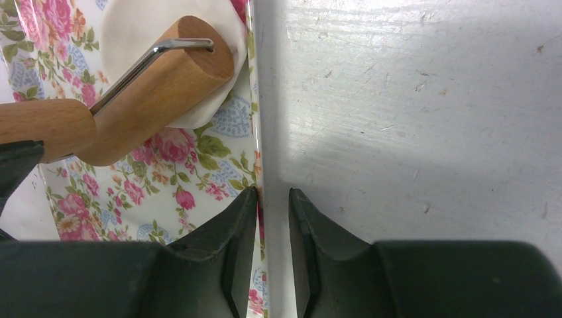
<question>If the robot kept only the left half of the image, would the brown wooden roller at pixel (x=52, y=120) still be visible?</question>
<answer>yes</answer>
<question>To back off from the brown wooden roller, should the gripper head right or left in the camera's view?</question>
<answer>right</answer>
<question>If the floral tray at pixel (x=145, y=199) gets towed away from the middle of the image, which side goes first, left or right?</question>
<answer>left</answer>
